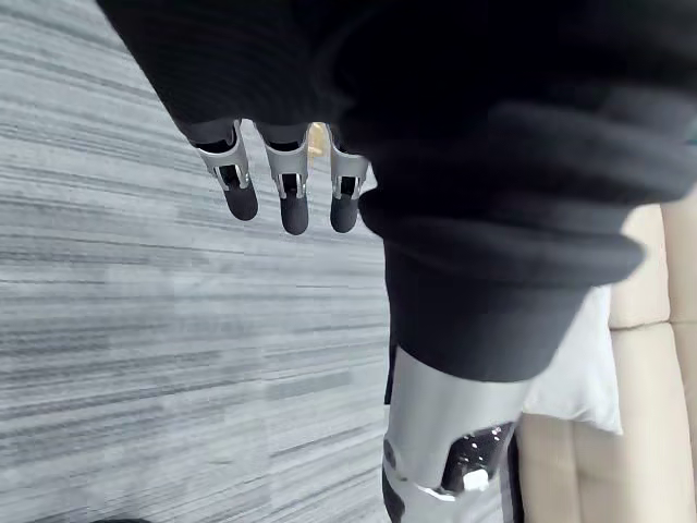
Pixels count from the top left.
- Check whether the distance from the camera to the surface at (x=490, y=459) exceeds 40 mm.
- yes
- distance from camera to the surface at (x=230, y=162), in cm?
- 13.7 cm
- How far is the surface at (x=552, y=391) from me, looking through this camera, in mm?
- 876 mm
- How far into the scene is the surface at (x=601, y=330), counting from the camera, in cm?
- 82.3 cm
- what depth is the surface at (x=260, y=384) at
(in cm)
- 57.9 cm
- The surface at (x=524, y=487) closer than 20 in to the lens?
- no
